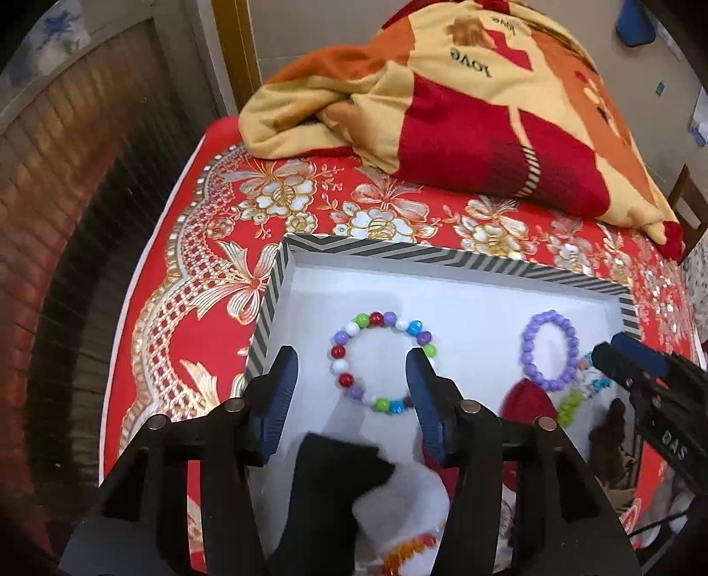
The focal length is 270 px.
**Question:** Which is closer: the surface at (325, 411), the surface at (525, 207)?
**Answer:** the surface at (325, 411)

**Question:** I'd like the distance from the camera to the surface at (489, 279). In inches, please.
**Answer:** 7.5 inches

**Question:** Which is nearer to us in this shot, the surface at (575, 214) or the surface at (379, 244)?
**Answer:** the surface at (379, 244)

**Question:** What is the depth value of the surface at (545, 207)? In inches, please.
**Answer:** 9.3 inches

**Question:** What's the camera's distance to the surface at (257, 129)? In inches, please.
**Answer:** 9.2 inches

